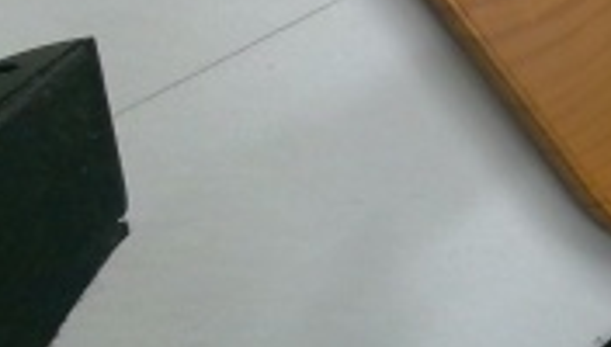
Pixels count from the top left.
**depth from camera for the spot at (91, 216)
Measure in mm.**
92

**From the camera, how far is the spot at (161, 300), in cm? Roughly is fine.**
17

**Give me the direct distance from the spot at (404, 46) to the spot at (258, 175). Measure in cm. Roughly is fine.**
5

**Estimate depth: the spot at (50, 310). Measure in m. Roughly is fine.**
0.09

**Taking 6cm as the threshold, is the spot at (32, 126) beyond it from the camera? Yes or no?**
Yes

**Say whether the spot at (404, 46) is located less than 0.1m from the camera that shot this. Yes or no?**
No

